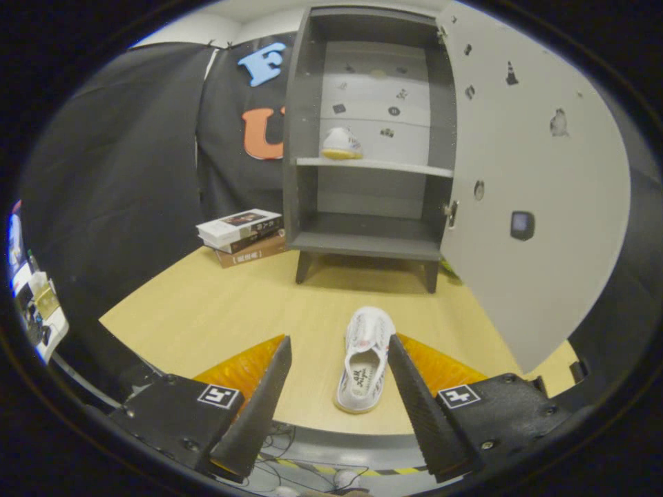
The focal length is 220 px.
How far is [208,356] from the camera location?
29.9 cm

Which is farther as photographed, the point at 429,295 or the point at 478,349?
the point at 429,295

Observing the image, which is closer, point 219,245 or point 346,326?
point 346,326

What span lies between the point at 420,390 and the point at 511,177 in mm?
293

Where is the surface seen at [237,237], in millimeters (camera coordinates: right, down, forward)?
(-286, -40, 638)

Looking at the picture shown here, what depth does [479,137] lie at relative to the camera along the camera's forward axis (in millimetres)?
263

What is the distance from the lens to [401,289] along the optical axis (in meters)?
0.55

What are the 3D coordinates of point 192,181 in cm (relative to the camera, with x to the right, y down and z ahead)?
(-68.8, -38.2, 89.0)

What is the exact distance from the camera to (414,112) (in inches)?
21.32

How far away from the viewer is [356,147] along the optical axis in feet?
1.42

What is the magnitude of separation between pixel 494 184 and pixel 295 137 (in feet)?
1.32

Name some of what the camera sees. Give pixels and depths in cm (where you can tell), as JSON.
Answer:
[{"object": "white knitted low-top shoe", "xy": [365, 359]}, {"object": "pale wooden tabletop", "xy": [198, 314], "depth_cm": 41.4}, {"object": "dark grey shoe cabinet", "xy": [371, 241], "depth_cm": 51.6}, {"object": "yellowish sole", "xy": [340, 154], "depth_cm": 41.3}]

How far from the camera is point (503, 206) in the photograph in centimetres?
22.7

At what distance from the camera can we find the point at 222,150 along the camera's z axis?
0.87 meters

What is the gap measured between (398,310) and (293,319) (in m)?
0.23

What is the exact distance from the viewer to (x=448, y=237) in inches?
16.80

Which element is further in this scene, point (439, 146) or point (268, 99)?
point (268, 99)

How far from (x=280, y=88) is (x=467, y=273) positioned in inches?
41.24
